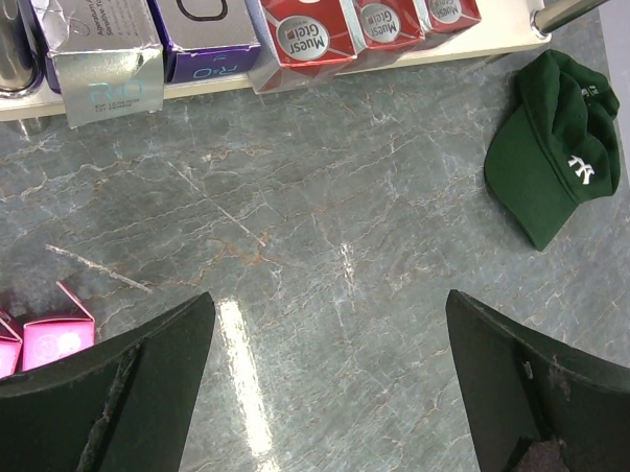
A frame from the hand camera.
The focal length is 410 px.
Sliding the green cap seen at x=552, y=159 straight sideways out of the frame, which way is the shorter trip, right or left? Right
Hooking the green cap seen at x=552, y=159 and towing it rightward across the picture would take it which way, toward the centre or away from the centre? Away from the centre
